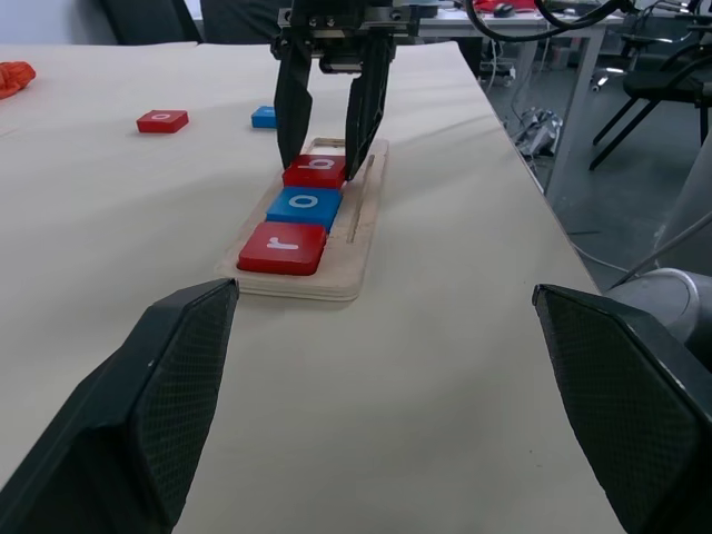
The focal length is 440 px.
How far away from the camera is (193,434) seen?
7.4 centimetres

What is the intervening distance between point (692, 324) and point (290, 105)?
0.31 m

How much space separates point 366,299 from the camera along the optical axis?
0.17 meters

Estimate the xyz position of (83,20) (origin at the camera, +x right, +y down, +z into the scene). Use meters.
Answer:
(-0.540, -0.498, 0.862)

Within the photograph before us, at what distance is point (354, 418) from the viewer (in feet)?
0.41

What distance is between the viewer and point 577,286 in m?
0.17

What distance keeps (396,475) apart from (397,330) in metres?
0.06

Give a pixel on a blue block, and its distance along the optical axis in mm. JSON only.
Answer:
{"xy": [264, 116], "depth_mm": 328}

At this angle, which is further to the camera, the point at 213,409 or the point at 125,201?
the point at 125,201

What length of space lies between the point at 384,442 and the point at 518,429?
3.6cm

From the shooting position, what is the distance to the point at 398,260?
19.0 centimetres

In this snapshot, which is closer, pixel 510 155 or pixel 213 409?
pixel 213 409

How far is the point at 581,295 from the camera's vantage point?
0.289 ft

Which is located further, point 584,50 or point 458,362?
point 584,50

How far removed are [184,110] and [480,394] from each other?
1.049ft

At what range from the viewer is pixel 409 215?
0.22 meters

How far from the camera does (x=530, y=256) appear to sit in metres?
0.19

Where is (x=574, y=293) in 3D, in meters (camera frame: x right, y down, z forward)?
(0.046, 0.005, 0.091)
